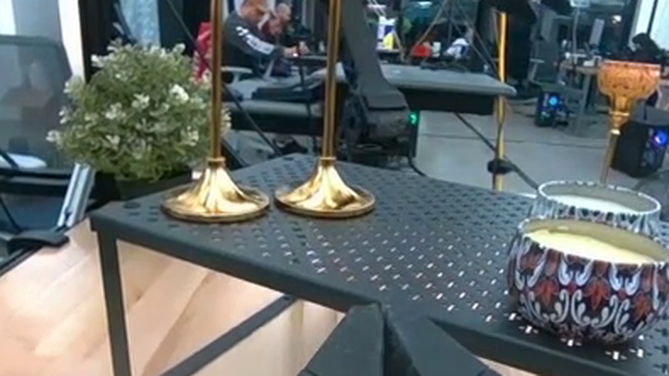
Input: Which one's nearer, the surface at 336,256 or the surface at 646,46?
Output: surface at 336,256
Input: Estimate the camera's range to the surface at 434,295. Report lengths in cm. Leave out the unit.
Output: 24.3
Input: How far into the scene is the surface at 117,71, counting from the camera in cm? Leave out the unit.
Output: 57.2
Input: So how far away from us is the surface at 630,237 in this picture in cm? Leave out the unit.
Output: 22.2
Input: Roughly how far is the surface at 87,356 from the surface at 652,48 in the actual scene in cm? Leave out the unit.
Output: 518.3
Input: the depth at the surface at 652,48 in cm? Leave out the unit.
Output: 458.5
Input: What's the 3D distance the surface at 117,71 to the surface at 646,46 in cm? Leave out the unit.
Output: 500.2
